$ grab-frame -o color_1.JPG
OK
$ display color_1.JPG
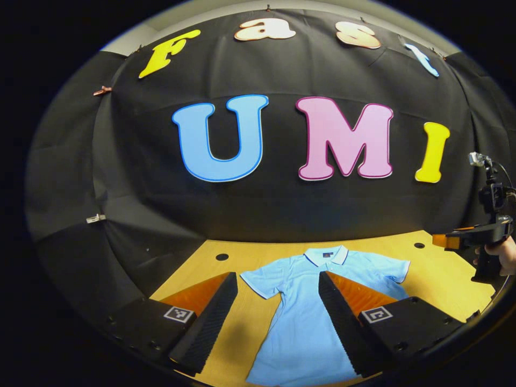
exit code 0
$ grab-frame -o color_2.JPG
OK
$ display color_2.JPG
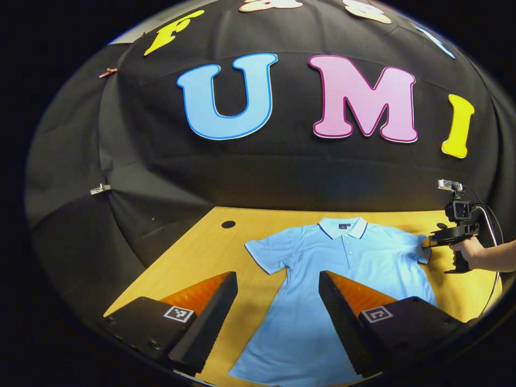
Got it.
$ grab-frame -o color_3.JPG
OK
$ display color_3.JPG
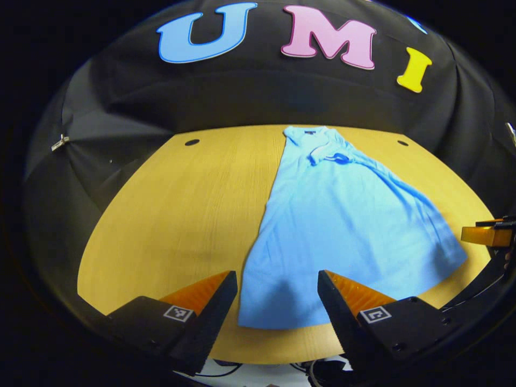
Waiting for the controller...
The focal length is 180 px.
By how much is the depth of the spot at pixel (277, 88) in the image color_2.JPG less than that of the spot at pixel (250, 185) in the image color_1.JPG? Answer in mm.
186 millimetres.
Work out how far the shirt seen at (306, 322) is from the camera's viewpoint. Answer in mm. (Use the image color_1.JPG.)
288 millimetres.
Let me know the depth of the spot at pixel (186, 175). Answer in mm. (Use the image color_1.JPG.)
598 millimetres.
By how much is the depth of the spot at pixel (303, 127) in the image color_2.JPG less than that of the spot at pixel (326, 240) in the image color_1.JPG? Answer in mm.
217 millimetres.
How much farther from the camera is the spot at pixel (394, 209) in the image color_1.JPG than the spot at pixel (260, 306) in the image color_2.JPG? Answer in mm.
249 millimetres.
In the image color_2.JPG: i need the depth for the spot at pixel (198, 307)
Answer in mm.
84 millimetres.
